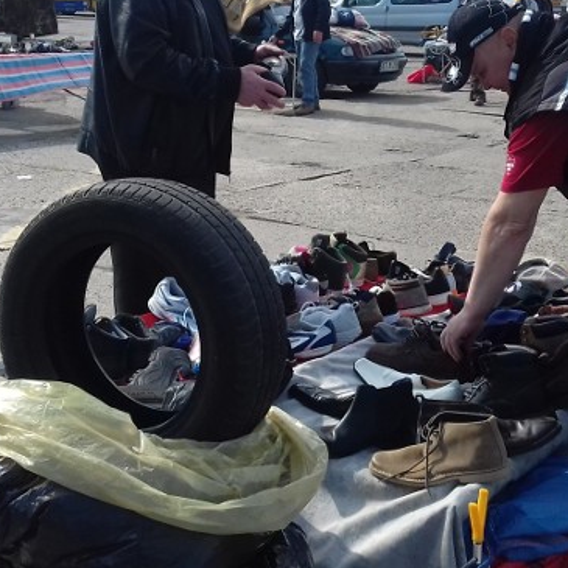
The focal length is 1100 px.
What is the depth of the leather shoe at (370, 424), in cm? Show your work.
Edges: (322, 433), (417, 433)
Actual span across the view: about 26.9 cm
Apparent span = 417 - 322 = 95 px
Depth = focal length * actual span / apparent span = 1100 * 26.9 / 95 = 311.5 cm
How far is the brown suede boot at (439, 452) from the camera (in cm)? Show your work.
Edges: (368, 467), (507, 453)
Actual span across the view: about 37.1 cm
Apparent span = sqrt((507 - 368)^2 + (467 - 453)^2) = 140 px
Depth = focal length * actual span / apparent span = 1100 * 37.1 / 140 = 291.5 cm
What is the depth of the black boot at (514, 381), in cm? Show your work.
Edges: (468, 399), (548, 398)
Actual span across the view: about 23.6 cm
Apparent span = sqrt((548 - 468)^2 + (399 - 398)^2) = 80 px
Depth = focal length * actual span / apparent span = 1100 * 23.6 / 80 = 324.5 cm
